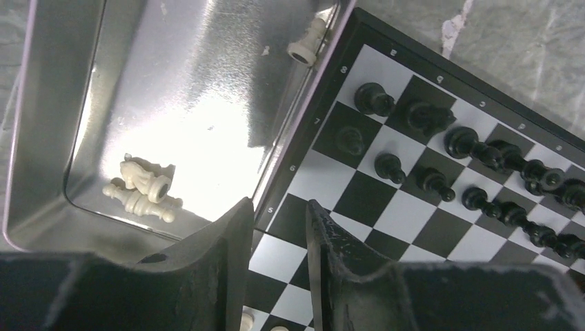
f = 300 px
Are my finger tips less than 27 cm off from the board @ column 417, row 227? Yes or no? Yes.
